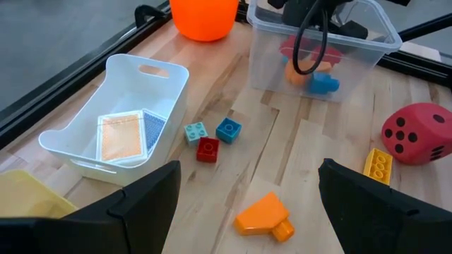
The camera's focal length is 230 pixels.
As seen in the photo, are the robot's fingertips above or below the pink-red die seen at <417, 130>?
Below

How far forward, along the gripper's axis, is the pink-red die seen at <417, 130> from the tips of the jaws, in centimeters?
24.7 centimeters

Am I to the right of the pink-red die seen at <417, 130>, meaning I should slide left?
No

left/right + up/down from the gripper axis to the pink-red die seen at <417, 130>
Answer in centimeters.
Right by 29.4 centimeters, down by 7.2 centimeters

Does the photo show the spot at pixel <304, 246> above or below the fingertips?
Below

